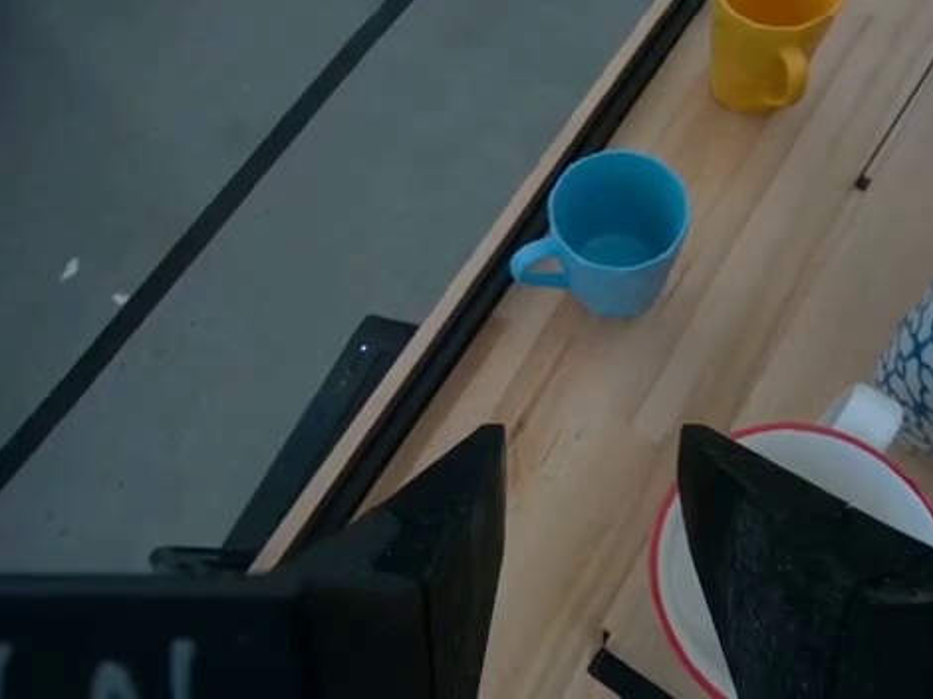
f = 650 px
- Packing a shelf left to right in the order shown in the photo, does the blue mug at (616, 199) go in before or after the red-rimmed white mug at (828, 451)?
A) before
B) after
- A
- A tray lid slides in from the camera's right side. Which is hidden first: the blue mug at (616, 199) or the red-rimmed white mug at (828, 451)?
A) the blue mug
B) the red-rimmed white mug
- B
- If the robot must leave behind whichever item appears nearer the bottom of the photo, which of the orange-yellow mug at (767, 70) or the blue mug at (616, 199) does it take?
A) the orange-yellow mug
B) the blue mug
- A
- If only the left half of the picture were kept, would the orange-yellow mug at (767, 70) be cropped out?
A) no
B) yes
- B
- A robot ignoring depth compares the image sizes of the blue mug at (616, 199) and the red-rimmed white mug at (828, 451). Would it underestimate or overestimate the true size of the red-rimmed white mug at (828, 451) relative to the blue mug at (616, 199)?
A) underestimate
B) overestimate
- B
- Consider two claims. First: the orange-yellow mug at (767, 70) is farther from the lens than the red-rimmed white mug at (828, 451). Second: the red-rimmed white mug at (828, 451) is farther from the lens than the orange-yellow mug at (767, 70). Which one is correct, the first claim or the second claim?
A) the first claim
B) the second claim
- A
